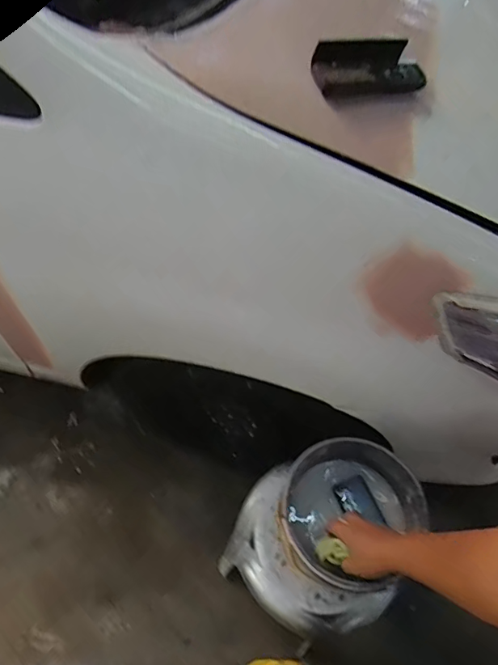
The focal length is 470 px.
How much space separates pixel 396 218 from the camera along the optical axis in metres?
0.626

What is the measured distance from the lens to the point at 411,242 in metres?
0.643

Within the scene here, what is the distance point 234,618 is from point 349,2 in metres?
1.530

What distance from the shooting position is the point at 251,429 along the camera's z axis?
122.9cm

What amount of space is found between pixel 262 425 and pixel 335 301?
1.877 ft

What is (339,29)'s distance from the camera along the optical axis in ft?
2.680

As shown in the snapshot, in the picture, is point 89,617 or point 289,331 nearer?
point 289,331

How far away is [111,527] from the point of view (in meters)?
1.392

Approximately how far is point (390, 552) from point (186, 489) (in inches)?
38.73

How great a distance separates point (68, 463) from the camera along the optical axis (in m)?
1.525

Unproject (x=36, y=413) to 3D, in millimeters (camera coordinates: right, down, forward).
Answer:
(-731, 280, 1627)

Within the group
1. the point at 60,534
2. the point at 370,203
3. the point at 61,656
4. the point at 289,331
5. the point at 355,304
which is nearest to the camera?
the point at 370,203

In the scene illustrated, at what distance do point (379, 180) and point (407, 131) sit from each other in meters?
0.107

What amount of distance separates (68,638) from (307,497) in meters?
0.855

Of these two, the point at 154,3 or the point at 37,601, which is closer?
the point at 154,3

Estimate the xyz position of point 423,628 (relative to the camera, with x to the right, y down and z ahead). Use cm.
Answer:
(38.4, 65.1, 104.1)

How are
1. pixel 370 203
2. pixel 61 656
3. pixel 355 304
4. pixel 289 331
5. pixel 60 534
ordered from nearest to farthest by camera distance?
pixel 370 203, pixel 355 304, pixel 289 331, pixel 61 656, pixel 60 534

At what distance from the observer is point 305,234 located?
0.683 metres

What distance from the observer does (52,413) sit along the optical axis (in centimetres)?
162.0

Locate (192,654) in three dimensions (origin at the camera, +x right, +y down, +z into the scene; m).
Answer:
(-0.151, 0.851, 1.250)

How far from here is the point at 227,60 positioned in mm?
612

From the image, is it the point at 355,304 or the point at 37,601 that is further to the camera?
the point at 37,601

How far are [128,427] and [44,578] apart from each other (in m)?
0.462
